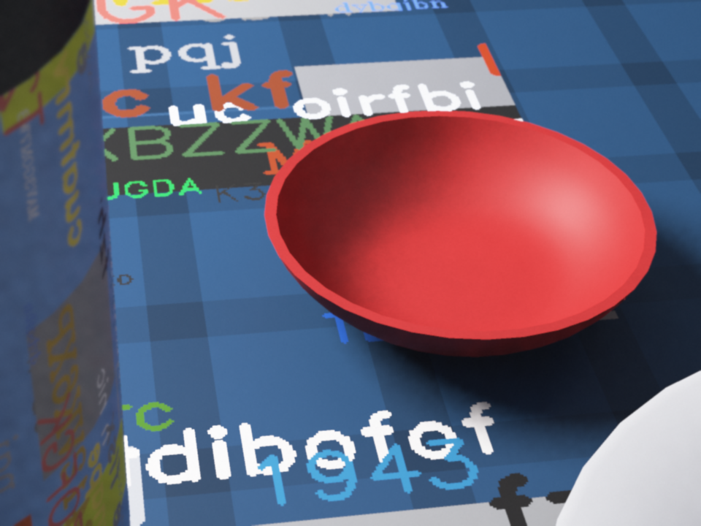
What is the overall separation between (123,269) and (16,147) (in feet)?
0.727

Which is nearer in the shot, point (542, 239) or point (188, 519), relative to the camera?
point (188, 519)

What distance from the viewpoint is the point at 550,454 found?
364mm

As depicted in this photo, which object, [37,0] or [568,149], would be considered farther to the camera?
[568,149]

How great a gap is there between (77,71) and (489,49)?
32.9 centimetres

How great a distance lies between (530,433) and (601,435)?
0.017 meters

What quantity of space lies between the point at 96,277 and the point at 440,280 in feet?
0.632

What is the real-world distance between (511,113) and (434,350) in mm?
139

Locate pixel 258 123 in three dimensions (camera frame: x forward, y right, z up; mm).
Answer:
(475, -28, 43)

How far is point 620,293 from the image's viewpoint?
37.5cm

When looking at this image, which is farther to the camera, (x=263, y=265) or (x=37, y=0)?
(x=263, y=265)

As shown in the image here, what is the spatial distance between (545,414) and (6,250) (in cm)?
20.1

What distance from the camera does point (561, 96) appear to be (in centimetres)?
49.5

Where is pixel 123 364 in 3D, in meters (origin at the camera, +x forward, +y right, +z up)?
(0.383, -0.057, -0.025)

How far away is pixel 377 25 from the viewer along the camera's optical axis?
529mm

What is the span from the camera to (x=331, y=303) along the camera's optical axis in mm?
369

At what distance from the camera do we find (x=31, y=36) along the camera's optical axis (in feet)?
0.621

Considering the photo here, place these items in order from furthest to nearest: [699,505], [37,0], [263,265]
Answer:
[263,265] > [699,505] > [37,0]

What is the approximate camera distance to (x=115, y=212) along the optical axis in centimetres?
43.5

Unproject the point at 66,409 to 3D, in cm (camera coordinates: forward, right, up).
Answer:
(22.6, -4.2, -2.2)

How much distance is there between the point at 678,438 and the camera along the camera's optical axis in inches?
13.70

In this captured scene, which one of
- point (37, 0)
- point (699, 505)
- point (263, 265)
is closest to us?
point (37, 0)

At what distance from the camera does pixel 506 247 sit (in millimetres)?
422
